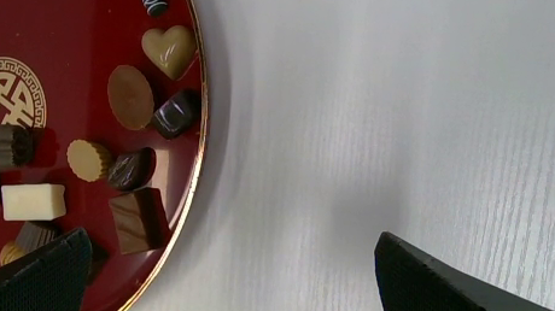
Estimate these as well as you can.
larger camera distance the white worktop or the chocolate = chocolate
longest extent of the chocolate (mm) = 38
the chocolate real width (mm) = 20
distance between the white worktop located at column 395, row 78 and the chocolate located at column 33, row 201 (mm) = 209
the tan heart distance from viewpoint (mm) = 247
